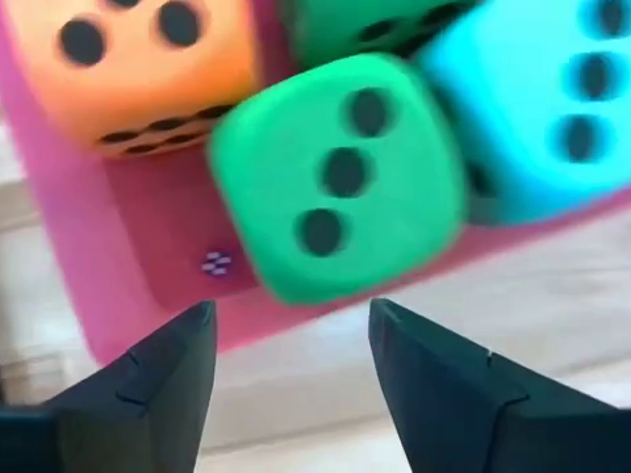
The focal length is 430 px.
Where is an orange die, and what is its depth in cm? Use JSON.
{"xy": [141, 66], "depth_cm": 13.9}
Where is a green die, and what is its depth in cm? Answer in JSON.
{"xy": [337, 162], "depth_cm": 14.3}
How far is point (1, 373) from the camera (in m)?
0.227
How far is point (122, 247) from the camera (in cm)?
22.5
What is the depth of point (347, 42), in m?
0.173
